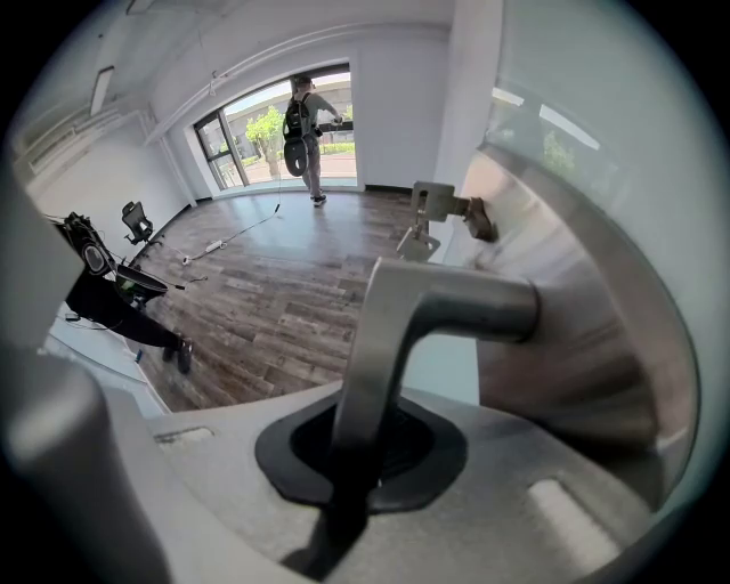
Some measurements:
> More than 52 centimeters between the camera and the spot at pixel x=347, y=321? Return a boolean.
True
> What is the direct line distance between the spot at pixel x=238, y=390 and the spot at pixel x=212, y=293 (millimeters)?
About 994 millimeters.
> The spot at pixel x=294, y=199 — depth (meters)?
About 2.270 meters.
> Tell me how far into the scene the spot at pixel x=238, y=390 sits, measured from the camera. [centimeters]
I'd say 86.2 centimeters.
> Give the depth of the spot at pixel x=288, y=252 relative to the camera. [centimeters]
The camera is 156.9 centimeters from the spot at pixel x=288, y=252.
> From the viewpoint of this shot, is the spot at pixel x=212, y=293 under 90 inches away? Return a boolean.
True
